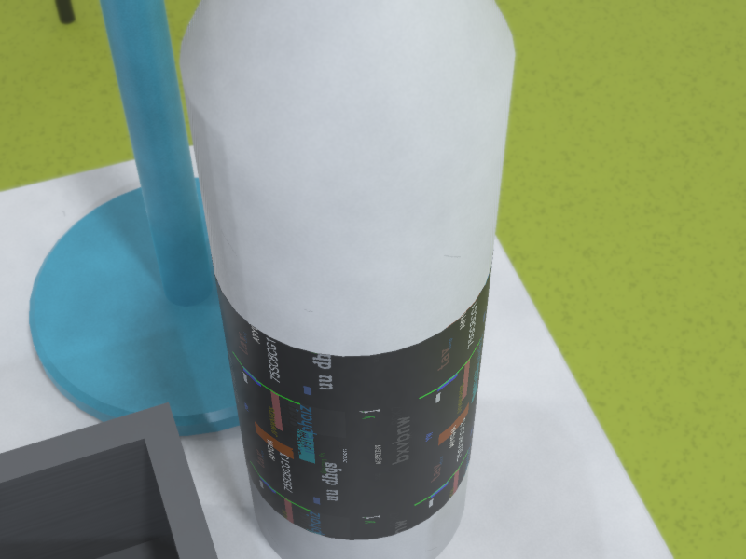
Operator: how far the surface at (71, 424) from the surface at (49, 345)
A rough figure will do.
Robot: 4 centimetres
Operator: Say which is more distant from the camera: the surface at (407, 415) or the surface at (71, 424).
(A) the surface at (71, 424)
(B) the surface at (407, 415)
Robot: A
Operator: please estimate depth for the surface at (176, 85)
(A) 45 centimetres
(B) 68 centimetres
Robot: A
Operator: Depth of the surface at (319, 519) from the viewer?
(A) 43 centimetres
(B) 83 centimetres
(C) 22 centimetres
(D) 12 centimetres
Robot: A
